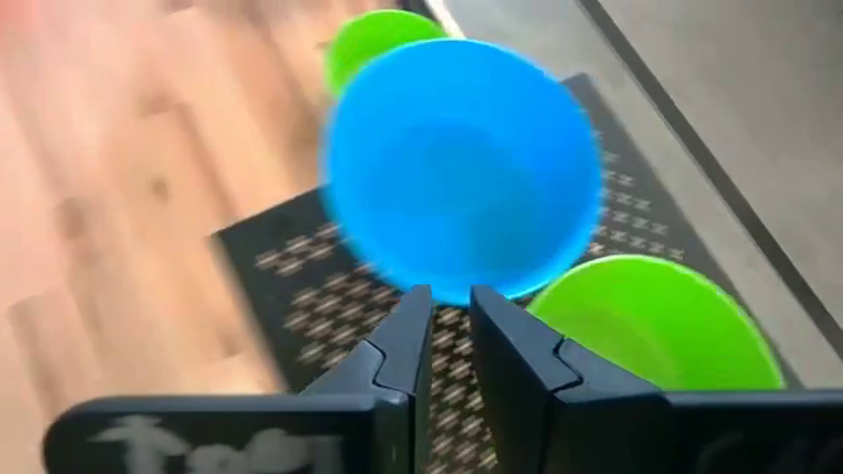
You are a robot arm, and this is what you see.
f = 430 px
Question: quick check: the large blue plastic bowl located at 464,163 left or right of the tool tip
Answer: Right.

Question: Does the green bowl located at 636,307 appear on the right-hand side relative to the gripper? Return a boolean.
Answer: True

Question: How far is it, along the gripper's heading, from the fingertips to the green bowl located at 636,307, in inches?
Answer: Approximately 3.3 in.

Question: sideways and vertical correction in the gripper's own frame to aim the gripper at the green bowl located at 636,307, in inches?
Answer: Right 3.6 in, down 1.9 in.

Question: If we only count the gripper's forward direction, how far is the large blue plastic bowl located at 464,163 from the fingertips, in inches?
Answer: Approximately 4.4 in.

